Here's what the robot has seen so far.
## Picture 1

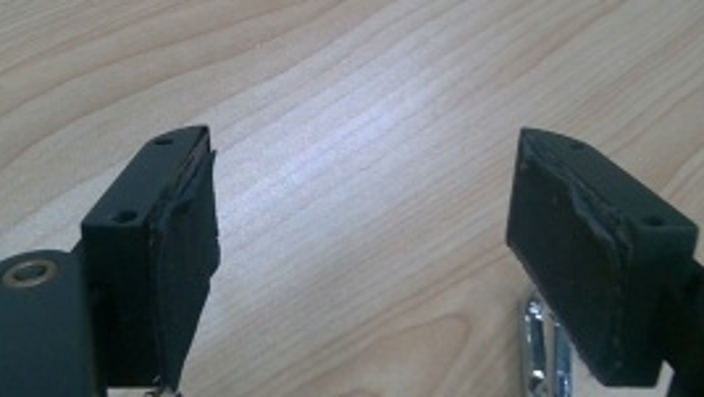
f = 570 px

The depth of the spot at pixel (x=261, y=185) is 7.0 inches.
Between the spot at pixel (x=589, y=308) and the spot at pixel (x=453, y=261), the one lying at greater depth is the spot at pixel (x=453, y=261).
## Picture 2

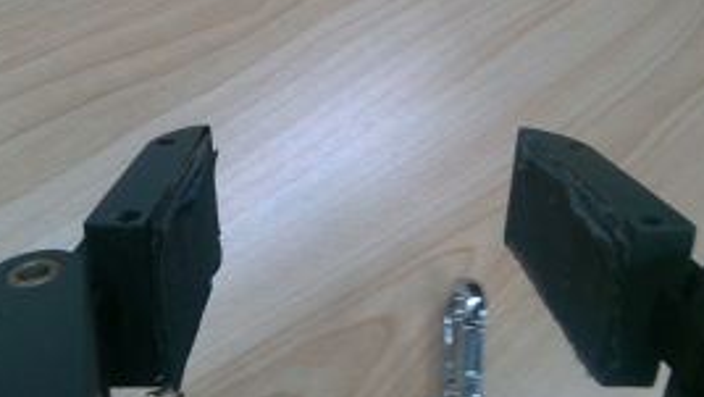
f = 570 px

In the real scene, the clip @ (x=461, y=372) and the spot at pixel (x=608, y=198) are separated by 3.7 inches, point to point.
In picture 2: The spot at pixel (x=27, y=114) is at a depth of 7.1 inches.
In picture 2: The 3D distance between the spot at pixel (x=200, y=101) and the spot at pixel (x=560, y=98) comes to 5.8 inches.
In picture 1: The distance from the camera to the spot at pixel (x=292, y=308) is 6.4 inches.
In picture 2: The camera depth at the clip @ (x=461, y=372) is 6.5 inches.
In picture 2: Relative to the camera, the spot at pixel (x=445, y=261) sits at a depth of 7.7 inches.
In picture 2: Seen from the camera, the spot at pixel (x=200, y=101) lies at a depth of 7.8 inches.
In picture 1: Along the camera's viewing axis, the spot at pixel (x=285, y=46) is 7.9 inches out.
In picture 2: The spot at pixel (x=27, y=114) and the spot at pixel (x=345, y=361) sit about 5.1 inches from each other.
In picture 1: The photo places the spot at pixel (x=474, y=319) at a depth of 6.9 inches.
